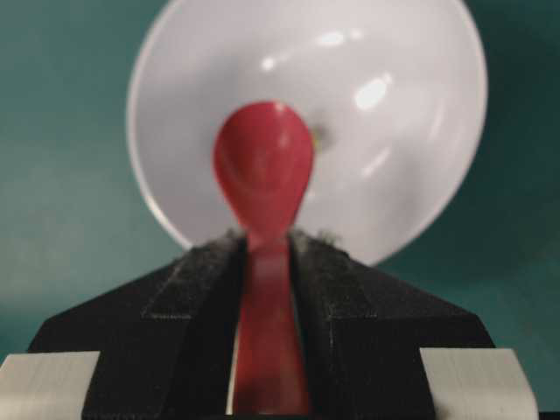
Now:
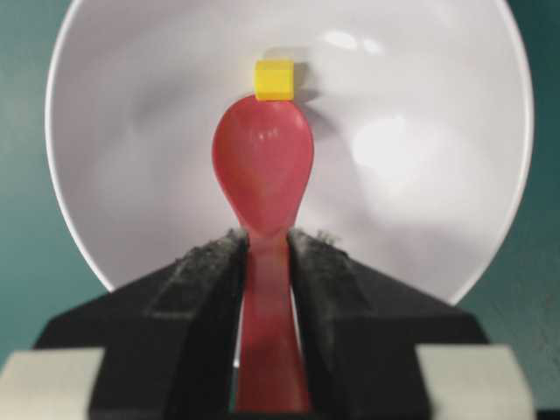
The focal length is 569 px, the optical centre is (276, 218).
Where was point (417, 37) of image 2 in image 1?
[405, 20]
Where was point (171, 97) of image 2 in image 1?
[225, 95]
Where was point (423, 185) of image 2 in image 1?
[425, 132]
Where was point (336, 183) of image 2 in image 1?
[358, 150]
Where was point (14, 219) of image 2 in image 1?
[106, 221]
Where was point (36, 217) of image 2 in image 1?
[123, 217]
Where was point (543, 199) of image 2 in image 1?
[537, 146]
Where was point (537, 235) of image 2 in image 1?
[537, 177]
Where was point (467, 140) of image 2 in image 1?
[451, 83]
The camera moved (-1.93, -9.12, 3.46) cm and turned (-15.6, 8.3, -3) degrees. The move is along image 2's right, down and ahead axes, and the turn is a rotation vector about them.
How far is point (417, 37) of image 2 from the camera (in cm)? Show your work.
In image 1: (405, 20)
Lens distortion: small
Corrected for the turn = (405, 20) rotated by (15.6, -8.3, 3) degrees = (348, -163)
Disparity in y = -163 - 37 = -200 px
Pixels from centre = -163 - 218 = -381 px
Depth = (focal length · move down - pixels from centre · move ahead) / disparity = (569 · (-9.12) - (-381) · 3.46) / (-200) = (-5189.28 - (-1318.26)) / (-200) = -3871.02 / (-200) = 19.4 cm
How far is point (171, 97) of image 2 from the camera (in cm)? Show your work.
In image 1: (225, 95)
Lens distortion: small
Corrected for the turn = (225, 95) rotated by (15.6, -8.3, 3) degrees = (141, -93)
Disparity in y = -93 - 97 = -190 px
Pixels from centre = -93 - 218 = -311 px
Depth = (focal length · move down - pixels from centre · move ahead) / disparity = (569 · (-9.12) - (-311) · 3.46) / (-190) = (-5189.28 - (-1076.06)) / (-190) = -4113.22 / (-190) = 21.6 cm
